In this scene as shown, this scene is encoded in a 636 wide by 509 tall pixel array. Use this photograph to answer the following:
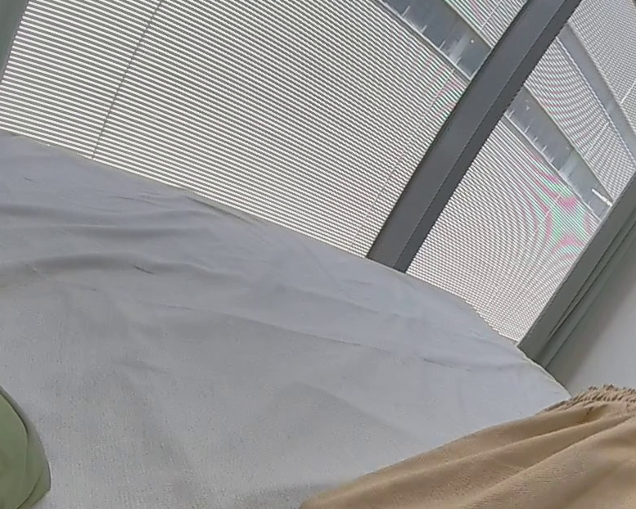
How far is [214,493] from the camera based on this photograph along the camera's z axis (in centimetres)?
27.4

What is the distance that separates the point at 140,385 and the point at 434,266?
1.444 m

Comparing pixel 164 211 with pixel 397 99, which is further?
pixel 397 99

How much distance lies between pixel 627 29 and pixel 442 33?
38.13 inches

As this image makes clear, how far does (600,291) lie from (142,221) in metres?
1.989

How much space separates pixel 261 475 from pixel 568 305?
196.2 centimetres

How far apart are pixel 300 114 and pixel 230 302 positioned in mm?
863

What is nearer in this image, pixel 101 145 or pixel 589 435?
pixel 589 435

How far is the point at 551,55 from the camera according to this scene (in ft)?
4.825

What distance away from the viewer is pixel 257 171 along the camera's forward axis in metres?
1.335

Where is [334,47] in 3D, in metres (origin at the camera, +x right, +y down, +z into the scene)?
(0.023, -0.612, 1.280)

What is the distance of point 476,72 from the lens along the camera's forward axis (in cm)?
149.8

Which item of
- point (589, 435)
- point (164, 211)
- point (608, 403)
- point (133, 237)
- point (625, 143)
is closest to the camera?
point (589, 435)

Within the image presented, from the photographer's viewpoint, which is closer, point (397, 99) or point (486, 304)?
point (397, 99)

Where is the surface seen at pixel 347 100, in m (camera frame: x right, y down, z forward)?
(0.075, -0.480, 1.365)

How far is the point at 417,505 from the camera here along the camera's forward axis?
0.635 feet

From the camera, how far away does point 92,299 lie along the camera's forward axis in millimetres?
450

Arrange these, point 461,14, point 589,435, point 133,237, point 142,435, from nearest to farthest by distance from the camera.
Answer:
point 589,435 → point 142,435 → point 133,237 → point 461,14

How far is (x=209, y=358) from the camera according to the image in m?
0.444

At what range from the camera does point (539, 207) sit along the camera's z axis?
1.725m

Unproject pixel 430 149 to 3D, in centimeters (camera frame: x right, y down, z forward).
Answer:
(39.0, -39.4, 155.6)

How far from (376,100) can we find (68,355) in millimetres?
1257

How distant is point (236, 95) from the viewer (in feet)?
4.005
